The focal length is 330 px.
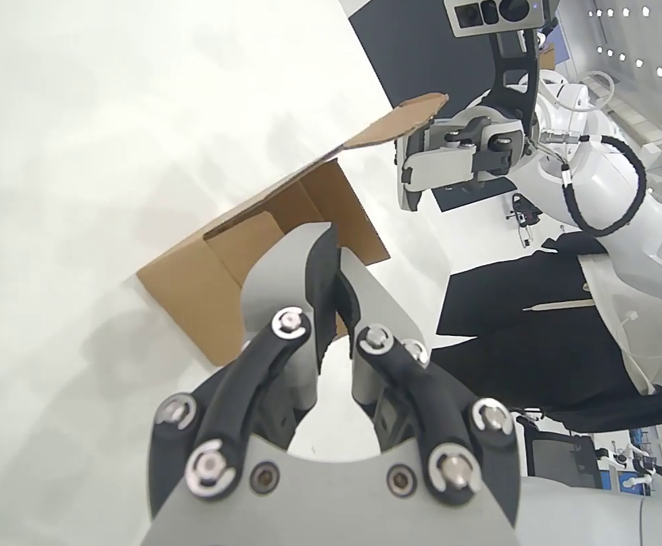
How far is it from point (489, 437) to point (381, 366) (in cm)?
2.8

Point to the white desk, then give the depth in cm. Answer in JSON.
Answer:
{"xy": [45, 94], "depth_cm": 16.8}

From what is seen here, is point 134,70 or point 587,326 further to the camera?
point 587,326

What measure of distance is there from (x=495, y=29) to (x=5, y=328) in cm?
32.6

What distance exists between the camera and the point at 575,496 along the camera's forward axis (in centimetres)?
34.3

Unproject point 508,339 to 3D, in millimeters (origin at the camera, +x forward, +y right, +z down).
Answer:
(761, 420, 158)

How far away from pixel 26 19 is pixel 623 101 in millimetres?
7923

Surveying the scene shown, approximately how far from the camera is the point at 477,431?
7.0 cm

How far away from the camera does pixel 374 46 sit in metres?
0.963

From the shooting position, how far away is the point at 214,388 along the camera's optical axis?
8.0 centimetres

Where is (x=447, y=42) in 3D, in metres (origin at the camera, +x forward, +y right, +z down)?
(0.878, 0.341, -0.671)

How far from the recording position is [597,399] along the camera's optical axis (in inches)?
25.14

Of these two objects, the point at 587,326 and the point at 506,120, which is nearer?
the point at 506,120

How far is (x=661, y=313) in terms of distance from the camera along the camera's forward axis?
549mm

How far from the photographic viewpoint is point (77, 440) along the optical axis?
0.506 ft

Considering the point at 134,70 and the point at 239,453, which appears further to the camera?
the point at 134,70

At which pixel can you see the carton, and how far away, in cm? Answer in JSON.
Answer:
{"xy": [198, 288], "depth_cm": 17.5}

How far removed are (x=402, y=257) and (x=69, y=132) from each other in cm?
38.7

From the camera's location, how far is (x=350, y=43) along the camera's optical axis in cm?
47.6
